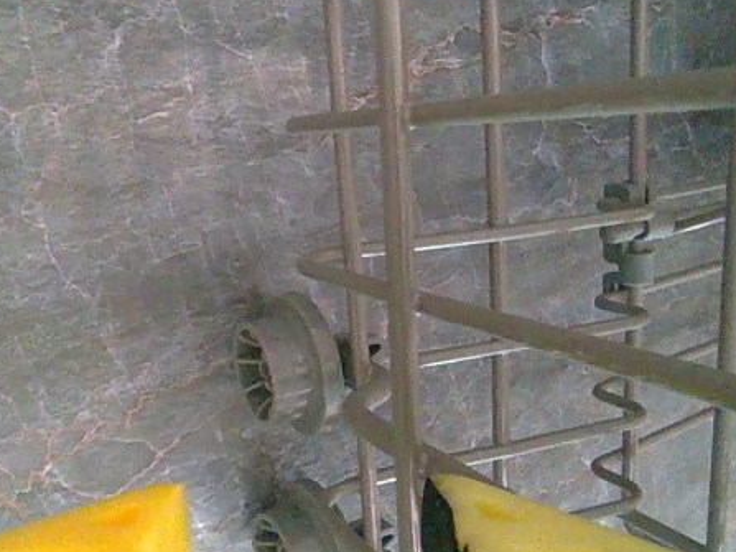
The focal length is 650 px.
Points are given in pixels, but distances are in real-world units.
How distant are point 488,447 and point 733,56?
194mm

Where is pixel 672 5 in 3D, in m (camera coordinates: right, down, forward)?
(0.115, -0.102, 0.256)

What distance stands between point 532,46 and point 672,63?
2.96 inches

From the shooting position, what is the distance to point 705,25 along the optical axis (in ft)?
0.883

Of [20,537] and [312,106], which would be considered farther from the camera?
[312,106]

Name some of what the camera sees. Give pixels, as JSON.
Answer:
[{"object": "dish rack", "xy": [386, 205]}]

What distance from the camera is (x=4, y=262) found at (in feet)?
0.454

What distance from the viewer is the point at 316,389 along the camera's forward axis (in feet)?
0.491

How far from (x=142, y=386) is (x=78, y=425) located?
18mm

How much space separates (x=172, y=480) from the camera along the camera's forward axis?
169 millimetres

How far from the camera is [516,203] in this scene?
0.738ft

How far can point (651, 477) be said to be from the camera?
0.957 ft

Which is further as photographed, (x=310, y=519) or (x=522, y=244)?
(x=522, y=244)

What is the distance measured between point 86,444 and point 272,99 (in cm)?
10.1

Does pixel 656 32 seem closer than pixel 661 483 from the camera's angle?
Yes

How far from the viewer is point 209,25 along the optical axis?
158mm

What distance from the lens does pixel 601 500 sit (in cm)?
27.4

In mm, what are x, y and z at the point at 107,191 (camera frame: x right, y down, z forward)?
(-62, -20, 149)
